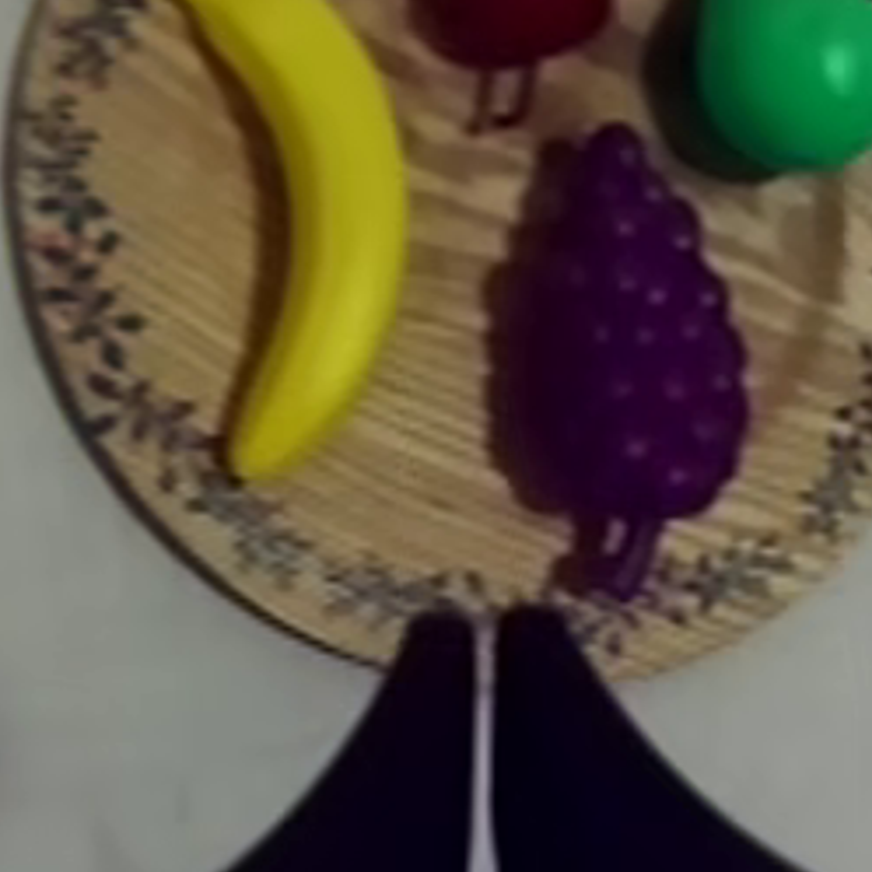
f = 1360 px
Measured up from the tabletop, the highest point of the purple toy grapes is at 0.05 m.
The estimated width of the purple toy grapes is 0.06 m.
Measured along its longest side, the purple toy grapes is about 0.11 m.
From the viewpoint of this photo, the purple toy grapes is 0.38 m away.
